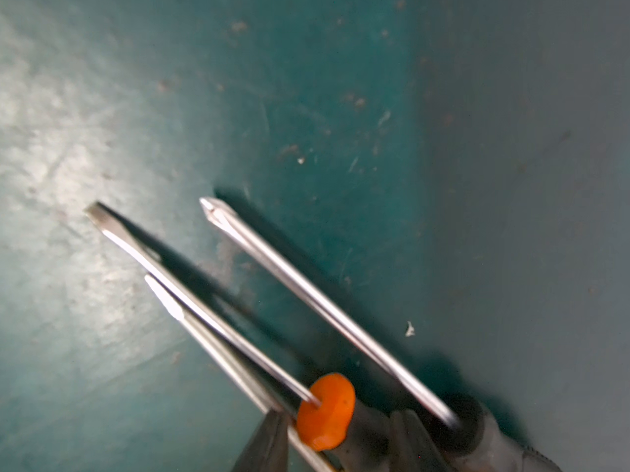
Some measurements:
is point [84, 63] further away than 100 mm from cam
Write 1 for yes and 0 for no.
0
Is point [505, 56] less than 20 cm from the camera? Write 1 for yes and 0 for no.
1
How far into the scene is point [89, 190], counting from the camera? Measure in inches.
3.1 in
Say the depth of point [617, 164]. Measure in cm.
10.8 cm
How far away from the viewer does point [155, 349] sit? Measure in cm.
9.5 cm
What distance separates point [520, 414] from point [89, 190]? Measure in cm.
17.4 cm
